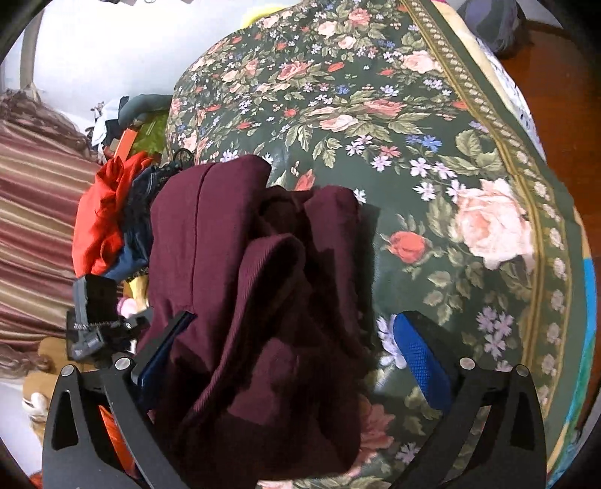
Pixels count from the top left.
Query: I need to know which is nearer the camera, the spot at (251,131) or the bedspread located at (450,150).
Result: That would be the bedspread located at (450,150).
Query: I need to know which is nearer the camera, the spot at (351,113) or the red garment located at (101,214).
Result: That would be the spot at (351,113).
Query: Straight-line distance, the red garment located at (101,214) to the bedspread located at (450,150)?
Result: Roughly 469 millimeters.
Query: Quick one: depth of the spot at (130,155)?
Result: About 1196 millimeters.
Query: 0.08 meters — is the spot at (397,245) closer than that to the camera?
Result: no
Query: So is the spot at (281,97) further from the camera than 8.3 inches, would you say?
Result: yes
